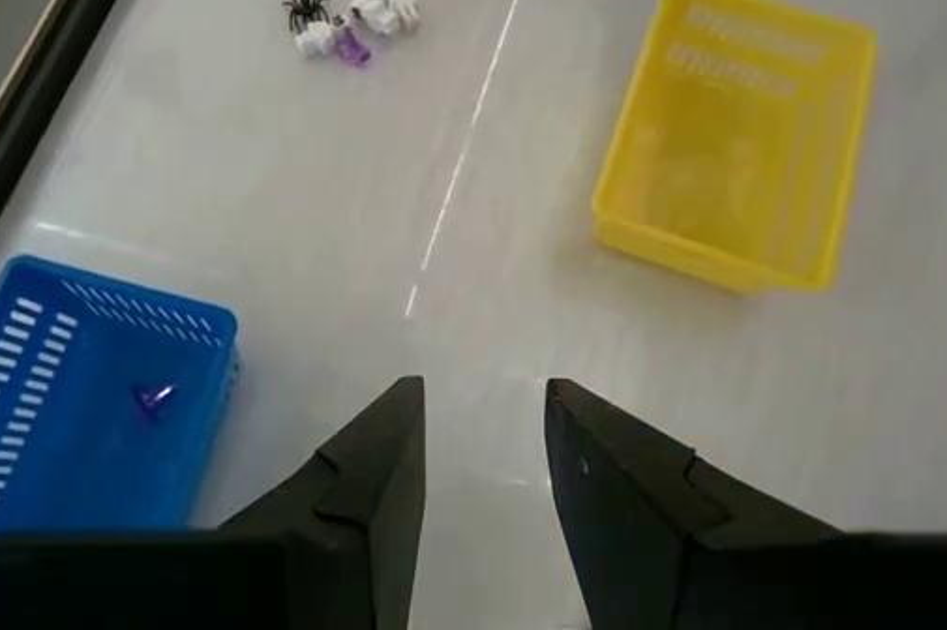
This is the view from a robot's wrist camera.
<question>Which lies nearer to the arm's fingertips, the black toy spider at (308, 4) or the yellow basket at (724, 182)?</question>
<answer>the yellow basket</answer>
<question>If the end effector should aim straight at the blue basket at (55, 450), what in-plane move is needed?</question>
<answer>0.201 m left, then 0.120 m down</answer>
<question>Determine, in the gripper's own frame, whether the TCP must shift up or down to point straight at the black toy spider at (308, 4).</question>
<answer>up</answer>
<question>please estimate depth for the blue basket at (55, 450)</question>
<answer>0.304 m</answer>
